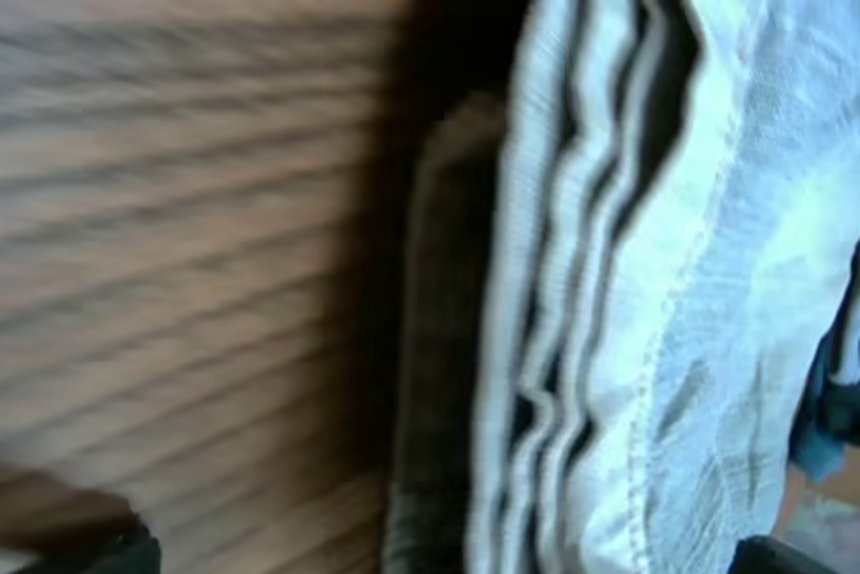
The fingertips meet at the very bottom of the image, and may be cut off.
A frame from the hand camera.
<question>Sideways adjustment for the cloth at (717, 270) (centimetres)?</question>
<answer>Looks like 6.9 cm to the right.</answer>
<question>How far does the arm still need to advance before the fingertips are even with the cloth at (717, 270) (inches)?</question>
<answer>2.9 in along the approach axis.</answer>
